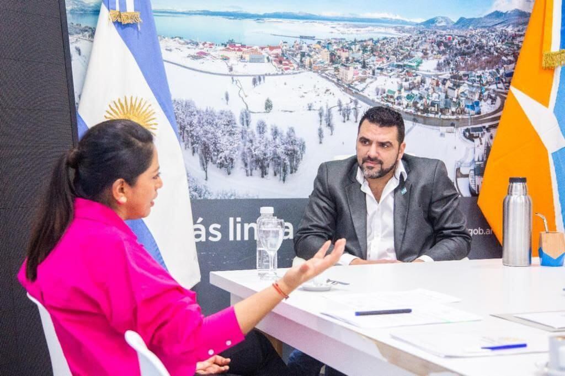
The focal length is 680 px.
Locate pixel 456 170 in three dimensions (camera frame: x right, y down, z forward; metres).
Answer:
(1.01, -0.10, 3.95)

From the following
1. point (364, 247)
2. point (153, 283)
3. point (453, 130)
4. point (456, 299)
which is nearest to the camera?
point (153, 283)

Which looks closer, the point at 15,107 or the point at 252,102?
the point at 15,107

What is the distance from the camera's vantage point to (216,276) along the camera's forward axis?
7.53ft

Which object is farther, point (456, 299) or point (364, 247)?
point (364, 247)

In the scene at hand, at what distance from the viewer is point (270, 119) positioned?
3.60m

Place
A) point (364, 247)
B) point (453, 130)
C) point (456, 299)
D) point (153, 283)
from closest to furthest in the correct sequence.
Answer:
1. point (153, 283)
2. point (456, 299)
3. point (364, 247)
4. point (453, 130)

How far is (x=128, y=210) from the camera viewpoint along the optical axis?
65.1 inches

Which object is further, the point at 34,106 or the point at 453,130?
the point at 453,130

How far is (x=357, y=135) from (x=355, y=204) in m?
0.42

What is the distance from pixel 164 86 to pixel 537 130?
2043mm

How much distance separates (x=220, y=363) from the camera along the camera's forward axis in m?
1.97

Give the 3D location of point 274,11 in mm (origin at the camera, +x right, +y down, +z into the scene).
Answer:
(-42, -939, 3615)

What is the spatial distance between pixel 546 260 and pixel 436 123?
59.7 inches

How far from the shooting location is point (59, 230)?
5.05ft

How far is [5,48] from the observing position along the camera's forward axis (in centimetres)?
249

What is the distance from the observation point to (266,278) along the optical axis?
2137mm

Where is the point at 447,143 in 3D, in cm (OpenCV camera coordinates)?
(95, -26, 392)

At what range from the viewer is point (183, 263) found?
330cm

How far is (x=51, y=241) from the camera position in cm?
155

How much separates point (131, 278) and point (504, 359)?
0.76 meters

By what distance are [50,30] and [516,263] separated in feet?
6.63

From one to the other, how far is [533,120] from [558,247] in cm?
143
